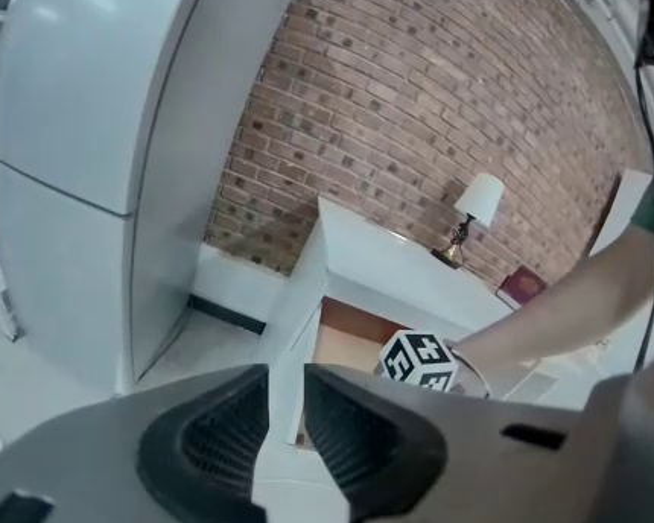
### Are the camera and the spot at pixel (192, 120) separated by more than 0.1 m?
Yes

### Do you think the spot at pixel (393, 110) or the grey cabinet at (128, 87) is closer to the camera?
The grey cabinet at (128, 87) is the nearer one.

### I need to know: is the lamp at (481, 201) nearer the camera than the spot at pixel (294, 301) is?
No

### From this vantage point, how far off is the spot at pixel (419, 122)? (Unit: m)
Maybe 0.796 m.

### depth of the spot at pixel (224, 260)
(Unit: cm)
Its depth is about 94.8 cm.

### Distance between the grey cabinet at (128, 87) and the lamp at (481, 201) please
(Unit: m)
That's roughly 1.046 m.

